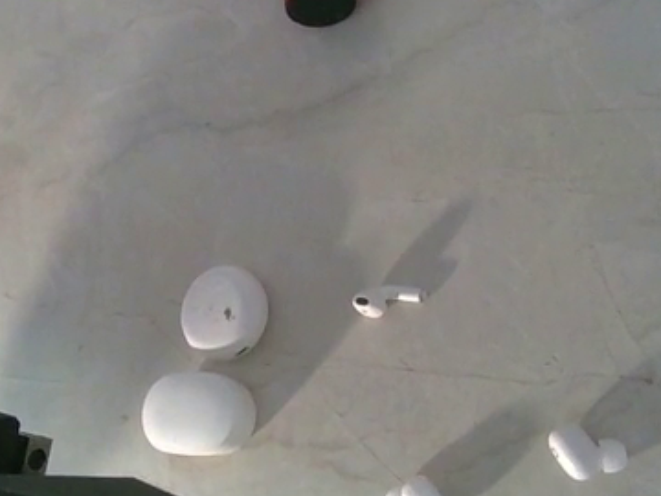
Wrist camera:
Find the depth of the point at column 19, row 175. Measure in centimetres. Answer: 51.2
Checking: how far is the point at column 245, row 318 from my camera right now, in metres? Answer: 0.357
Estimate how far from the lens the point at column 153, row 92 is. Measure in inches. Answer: 18.3
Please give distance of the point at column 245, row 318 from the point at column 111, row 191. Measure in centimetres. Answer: 15.9
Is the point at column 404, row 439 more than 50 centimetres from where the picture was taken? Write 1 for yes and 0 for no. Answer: 0
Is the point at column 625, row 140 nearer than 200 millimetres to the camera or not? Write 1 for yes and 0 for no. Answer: 0
